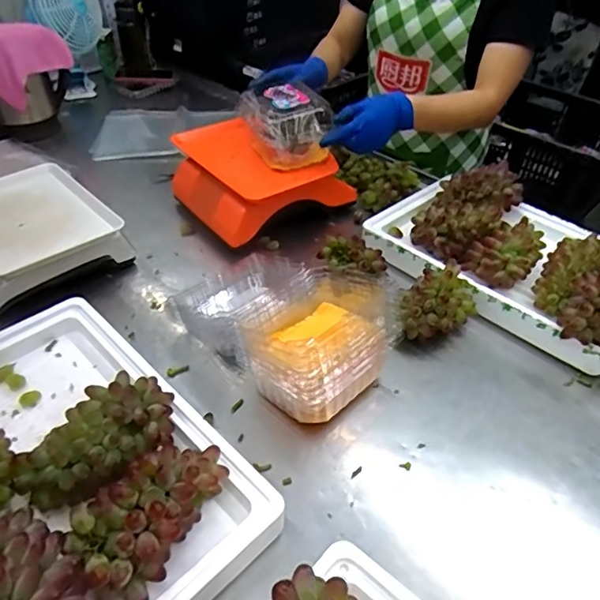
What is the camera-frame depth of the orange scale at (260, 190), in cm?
99.3
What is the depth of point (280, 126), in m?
0.87
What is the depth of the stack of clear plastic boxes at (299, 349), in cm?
71.5
